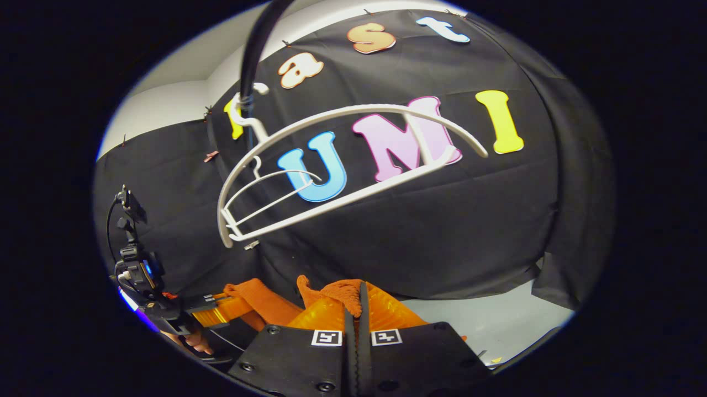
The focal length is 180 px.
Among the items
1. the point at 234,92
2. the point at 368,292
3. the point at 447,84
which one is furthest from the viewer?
the point at 234,92

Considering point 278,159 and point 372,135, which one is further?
point 278,159

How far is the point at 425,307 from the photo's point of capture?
1.05 meters

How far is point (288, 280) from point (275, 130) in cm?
100.8

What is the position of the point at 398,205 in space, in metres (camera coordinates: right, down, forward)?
(0.187, 0.011, 0.744)

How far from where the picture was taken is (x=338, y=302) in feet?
0.33

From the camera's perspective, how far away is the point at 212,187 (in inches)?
32.19

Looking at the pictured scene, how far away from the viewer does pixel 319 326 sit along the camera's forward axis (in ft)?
0.23

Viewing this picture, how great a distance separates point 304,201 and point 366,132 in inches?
18.52

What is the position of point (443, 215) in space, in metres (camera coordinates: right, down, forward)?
(0.387, 0.061, 0.707)

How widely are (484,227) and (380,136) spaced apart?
2.208 feet

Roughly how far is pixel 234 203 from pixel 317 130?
2.159 ft

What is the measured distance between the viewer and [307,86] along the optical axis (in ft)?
2.03

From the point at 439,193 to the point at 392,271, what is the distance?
550 mm

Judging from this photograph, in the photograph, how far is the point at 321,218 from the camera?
2.776 feet

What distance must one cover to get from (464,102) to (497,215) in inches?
23.24

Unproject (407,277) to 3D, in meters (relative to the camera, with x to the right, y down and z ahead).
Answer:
(0.303, 0.488, 0.912)

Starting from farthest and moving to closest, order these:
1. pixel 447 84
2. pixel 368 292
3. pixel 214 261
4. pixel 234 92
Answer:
pixel 214 261, pixel 234 92, pixel 447 84, pixel 368 292

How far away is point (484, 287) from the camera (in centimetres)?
85.6

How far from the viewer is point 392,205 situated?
0.75 meters

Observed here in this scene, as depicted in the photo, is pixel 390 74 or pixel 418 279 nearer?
pixel 390 74

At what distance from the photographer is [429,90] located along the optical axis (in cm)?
50.3

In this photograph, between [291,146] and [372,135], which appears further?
[291,146]
